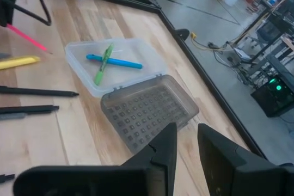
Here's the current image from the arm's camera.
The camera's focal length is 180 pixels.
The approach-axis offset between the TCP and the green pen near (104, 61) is 0.314 m.
